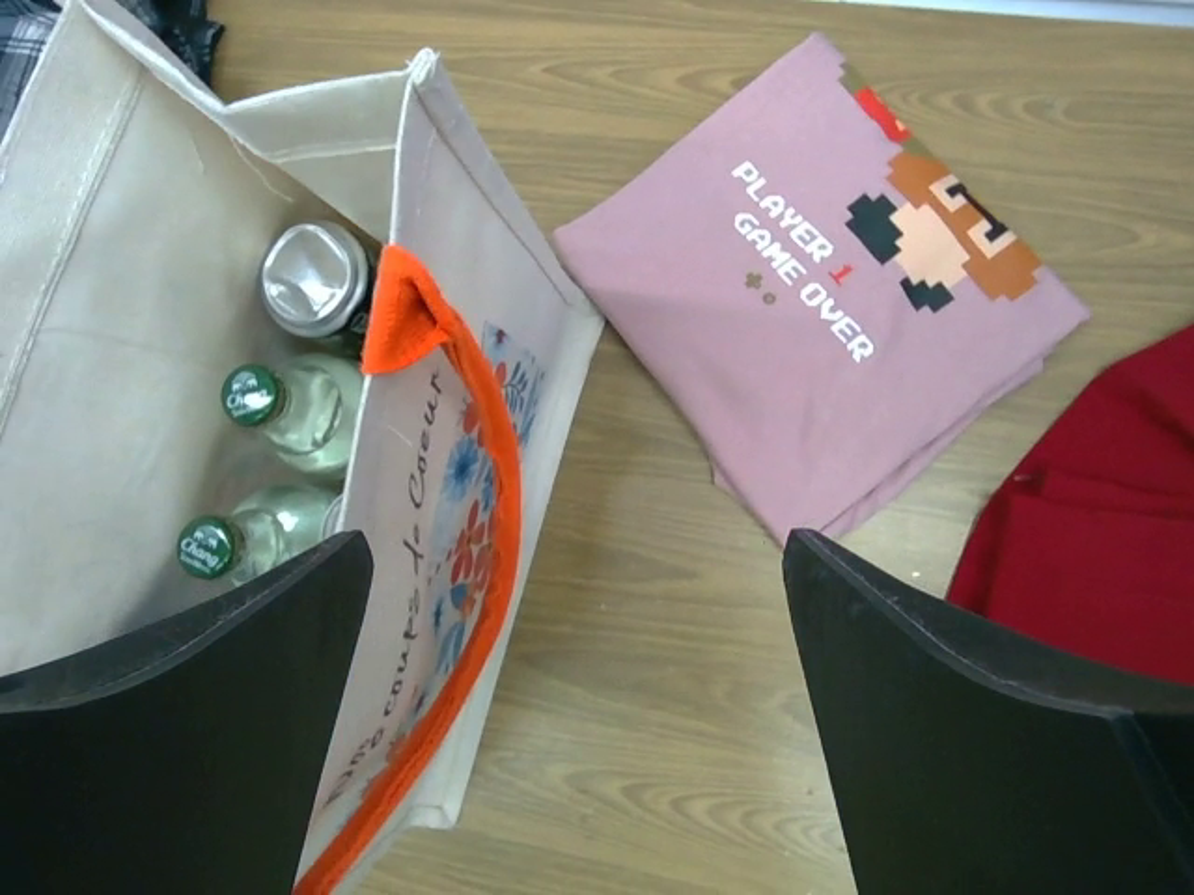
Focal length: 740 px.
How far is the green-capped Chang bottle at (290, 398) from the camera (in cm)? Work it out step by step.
True size ~ 4.8 cm
Opposite edges: (280, 455), (298, 358)
Size in the image = sqrt((298 - 280)**2 + (455 - 358)**2) = 99 px
Distance = focal length * true size / size in the image = 740 * 4.8 / 99 = 35.9 cm
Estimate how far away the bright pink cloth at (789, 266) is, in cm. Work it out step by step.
True size ~ 24.5 cm
Opposite edges: (680, 141), (945, 445)
Size in the image = sqrt((945 - 680)**2 + (445 - 141)**2) = 403 px
Distance = focal length * true size / size in the image = 740 * 24.5 / 403 = 45.0 cm
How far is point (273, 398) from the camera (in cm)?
31.2
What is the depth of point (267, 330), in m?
0.360
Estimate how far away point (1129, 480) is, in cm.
40.4
